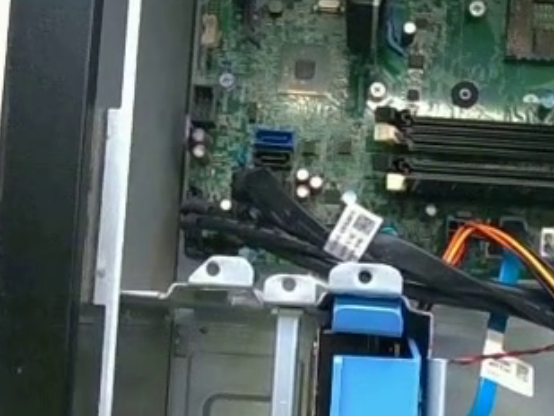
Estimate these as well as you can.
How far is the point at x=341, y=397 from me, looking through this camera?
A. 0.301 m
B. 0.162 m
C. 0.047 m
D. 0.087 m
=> B
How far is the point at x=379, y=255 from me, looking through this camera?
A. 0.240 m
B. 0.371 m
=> A
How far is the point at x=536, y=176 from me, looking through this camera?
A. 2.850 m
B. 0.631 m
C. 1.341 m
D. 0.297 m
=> D
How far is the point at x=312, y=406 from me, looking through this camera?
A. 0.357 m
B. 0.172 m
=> B
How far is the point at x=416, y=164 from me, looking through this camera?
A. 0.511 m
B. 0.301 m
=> B
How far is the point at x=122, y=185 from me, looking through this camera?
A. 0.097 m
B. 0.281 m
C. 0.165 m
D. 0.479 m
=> C
